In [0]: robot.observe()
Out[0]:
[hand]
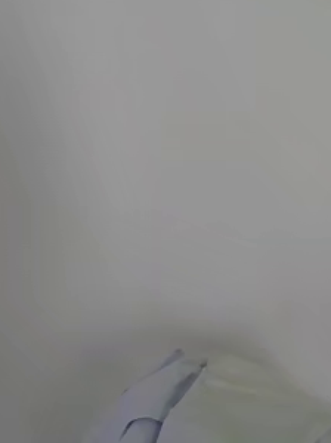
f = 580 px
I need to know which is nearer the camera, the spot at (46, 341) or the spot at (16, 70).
spot at (46, 341)
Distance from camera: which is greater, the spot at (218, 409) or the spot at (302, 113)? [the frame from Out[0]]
spot at (302, 113)
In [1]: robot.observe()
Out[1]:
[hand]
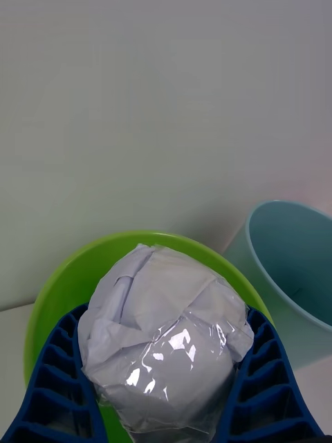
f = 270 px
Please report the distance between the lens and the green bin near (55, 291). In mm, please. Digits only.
187
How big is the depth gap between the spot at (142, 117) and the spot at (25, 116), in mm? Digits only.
40
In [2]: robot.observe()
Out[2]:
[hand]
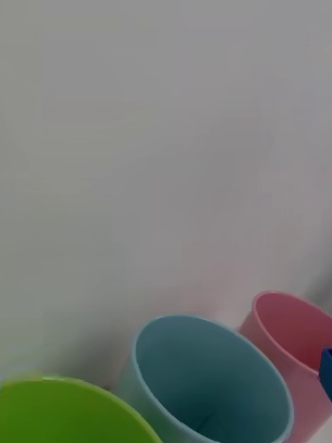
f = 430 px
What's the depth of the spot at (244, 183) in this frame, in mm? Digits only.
569
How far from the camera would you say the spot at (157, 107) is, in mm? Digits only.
400
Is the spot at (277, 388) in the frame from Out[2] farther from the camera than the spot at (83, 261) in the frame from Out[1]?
Yes.
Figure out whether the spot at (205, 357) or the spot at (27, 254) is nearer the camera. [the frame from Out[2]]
spot at (27, 254)
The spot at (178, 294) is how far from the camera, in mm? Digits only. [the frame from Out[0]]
154
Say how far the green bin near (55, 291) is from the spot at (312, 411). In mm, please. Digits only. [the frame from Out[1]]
405
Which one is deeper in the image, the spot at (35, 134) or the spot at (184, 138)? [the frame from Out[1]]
spot at (184, 138)
